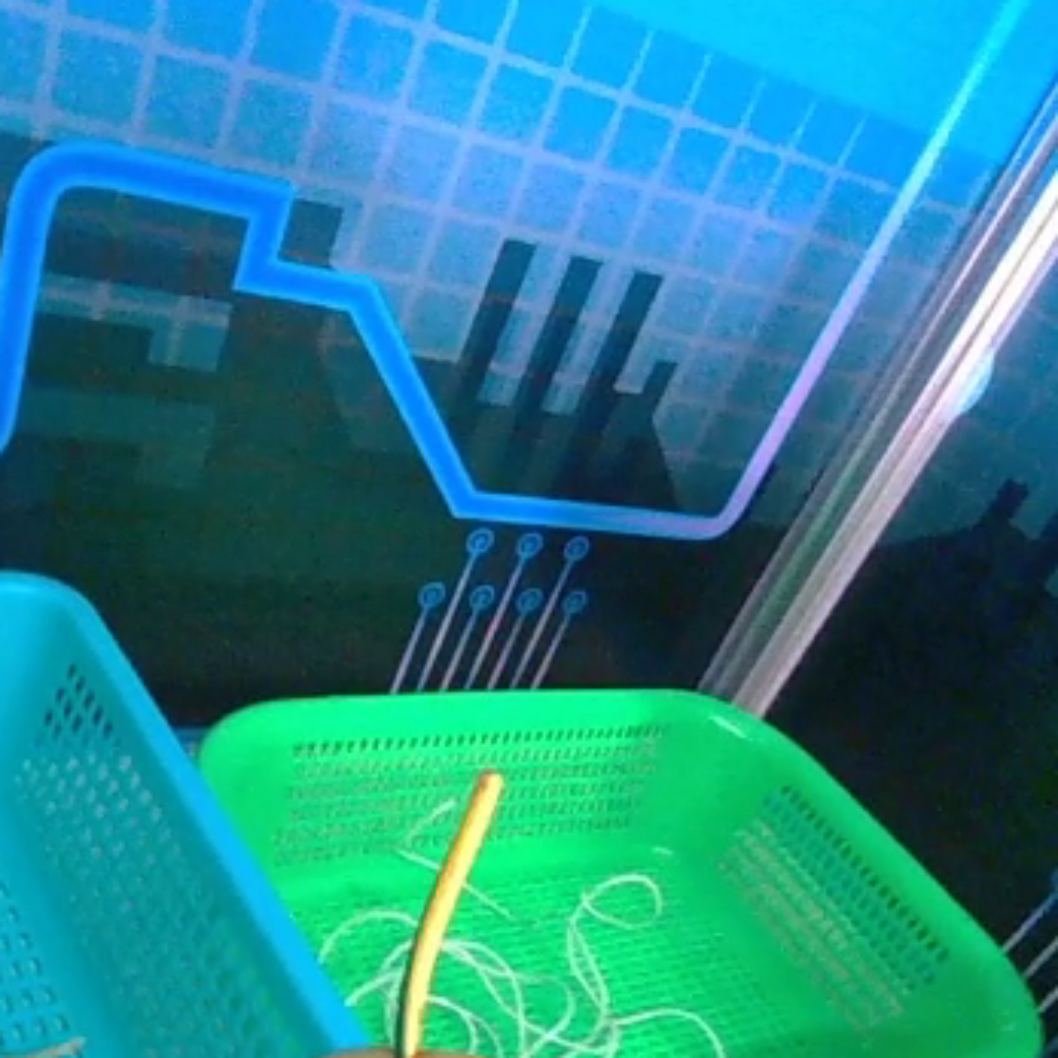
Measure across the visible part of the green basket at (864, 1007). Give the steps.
True size ≈ 39.6 cm
Opposite edges: (205, 740), (1036, 1050)
Size in the image = √((1036 - 205)² + (1050 - 740)²) = 887 px
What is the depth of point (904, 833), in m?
0.775
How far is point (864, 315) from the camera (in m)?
0.706
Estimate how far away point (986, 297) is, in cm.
69.1
